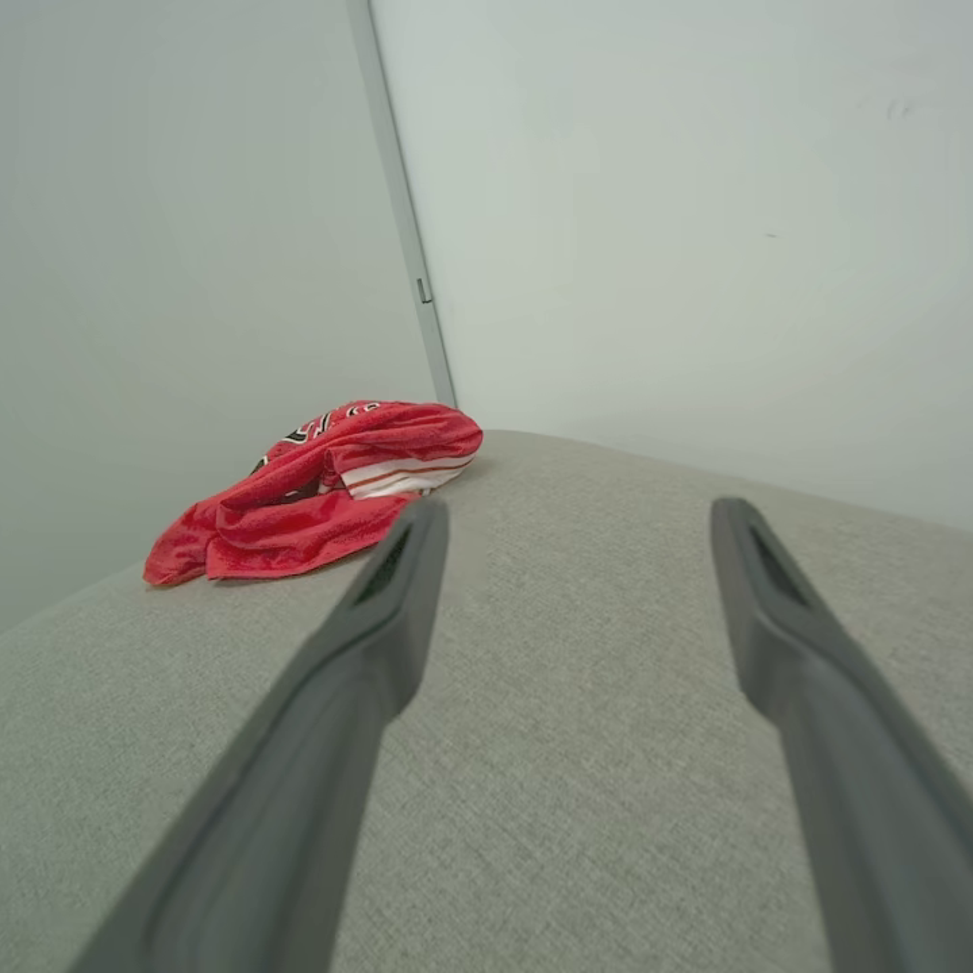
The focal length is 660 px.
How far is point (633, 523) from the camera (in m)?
0.44
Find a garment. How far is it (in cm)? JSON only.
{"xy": [318, 499], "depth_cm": 46.4}
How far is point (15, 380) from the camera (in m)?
0.66
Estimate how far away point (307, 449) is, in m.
0.48
